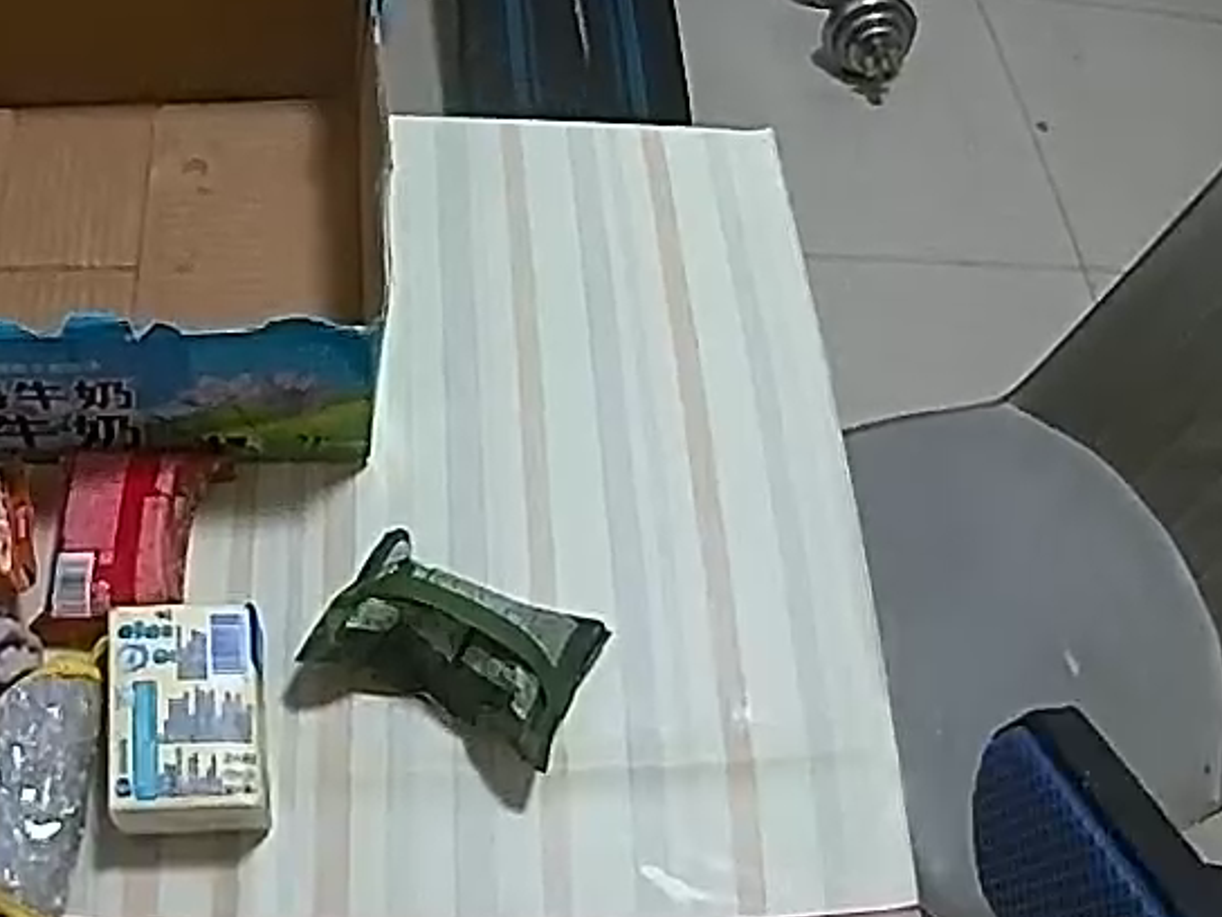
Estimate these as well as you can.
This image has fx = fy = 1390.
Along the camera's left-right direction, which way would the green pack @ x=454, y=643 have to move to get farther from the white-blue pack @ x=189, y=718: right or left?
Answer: Right
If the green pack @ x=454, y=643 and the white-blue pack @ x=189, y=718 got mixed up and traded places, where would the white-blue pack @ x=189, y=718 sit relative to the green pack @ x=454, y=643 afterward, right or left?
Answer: Right
